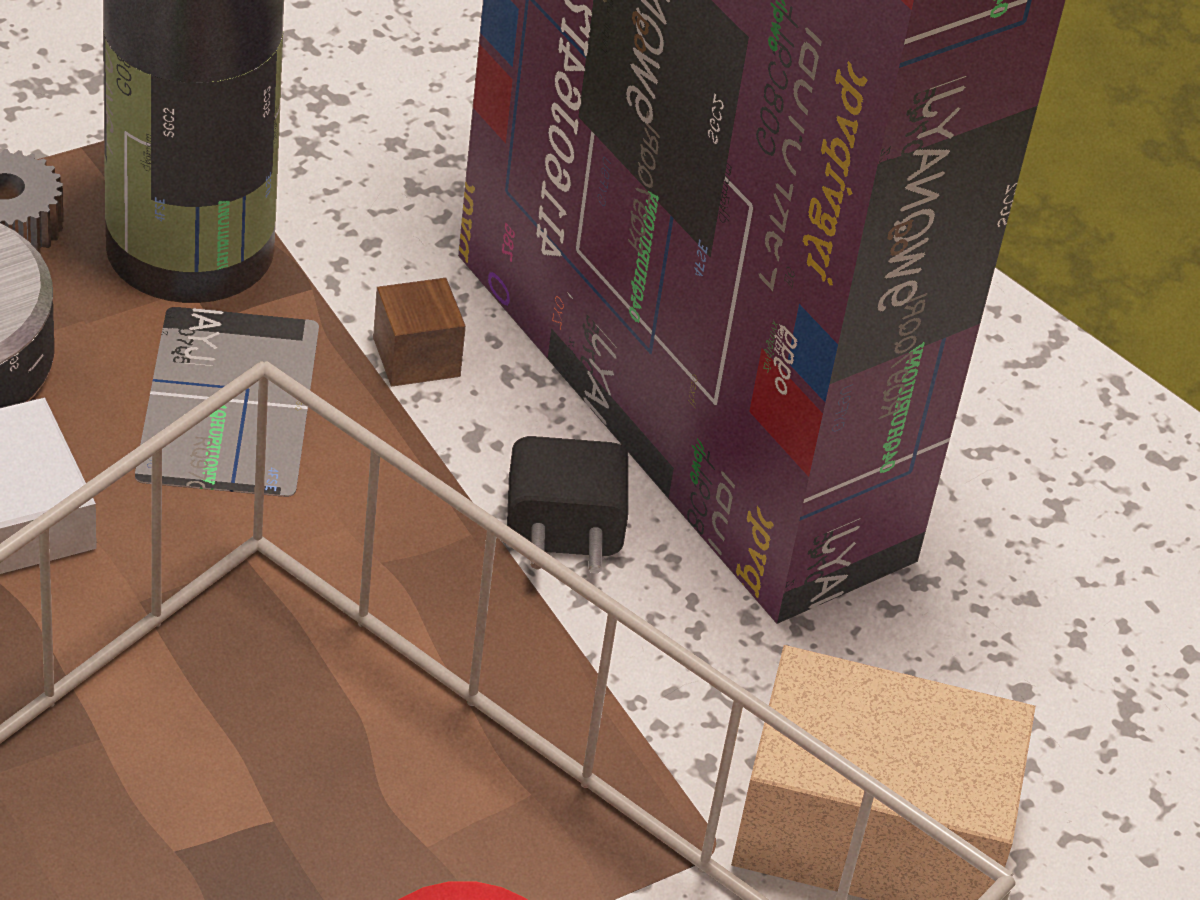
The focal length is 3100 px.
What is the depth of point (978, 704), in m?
0.948
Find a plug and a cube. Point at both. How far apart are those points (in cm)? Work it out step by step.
Plug: at (569, 496), depth ≈ 101.6 cm
Cube: at (418, 331), depth ≈ 106.5 cm
Difference across the image ≈ 7.7 cm
Depth difference = 106.5 − 101.6 = 4.9 cm
Straight-line distance = √(difference across the image² + depth difference²) = √(7.7² + 4.9²) = 9.1 cm
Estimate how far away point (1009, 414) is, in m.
1.103
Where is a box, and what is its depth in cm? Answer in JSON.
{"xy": [905, 750], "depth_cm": 93.3}
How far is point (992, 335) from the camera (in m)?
1.131
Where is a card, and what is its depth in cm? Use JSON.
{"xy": [230, 432], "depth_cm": 105.5}
